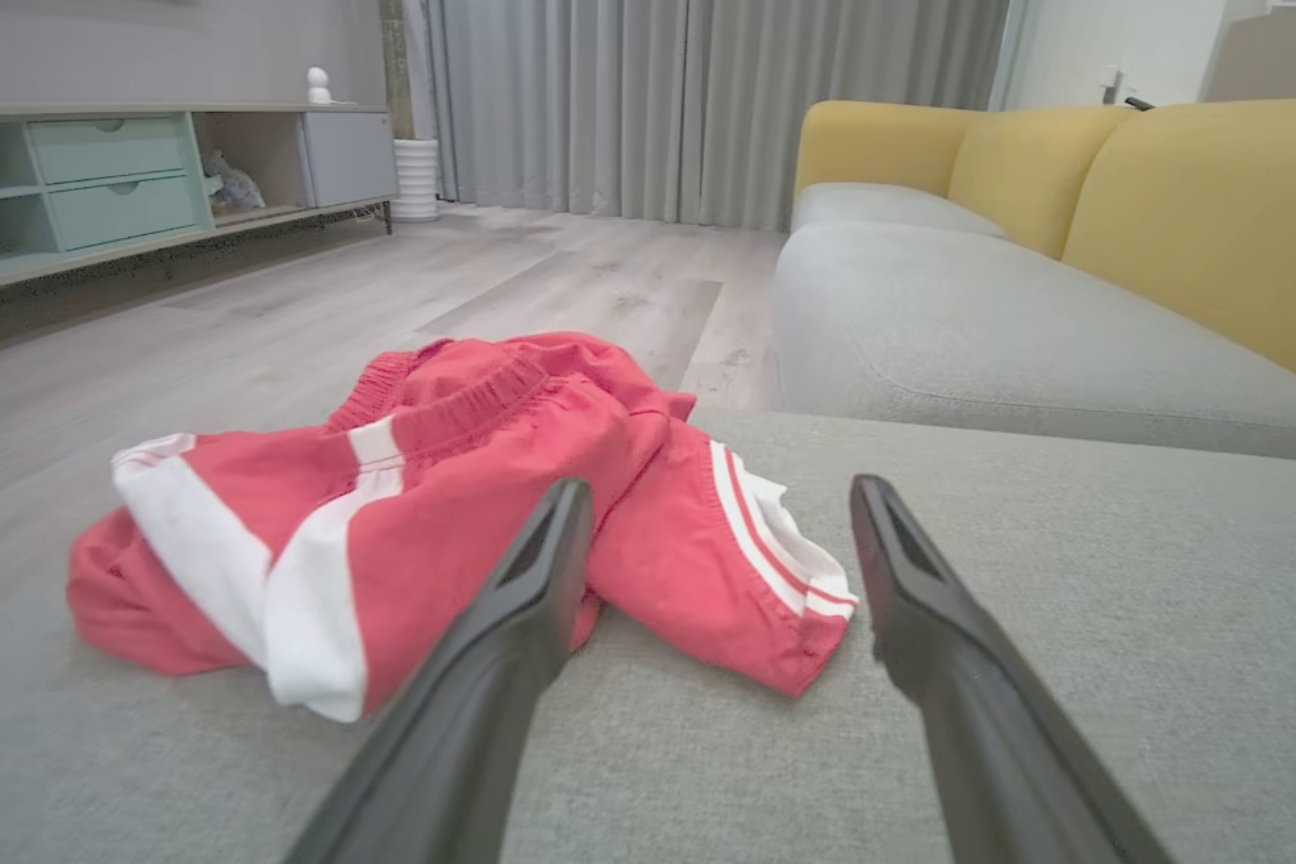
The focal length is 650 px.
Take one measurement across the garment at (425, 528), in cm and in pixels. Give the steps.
Physical span ≈ 26.5 cm
Endpoints: (72, 548), (786, 508)
Span in the image = sqrt((786 - 72)^2 + (548 - 508)^2) = 715 px
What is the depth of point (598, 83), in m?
3.372
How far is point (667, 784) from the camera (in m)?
0.187
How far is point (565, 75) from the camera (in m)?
3.369
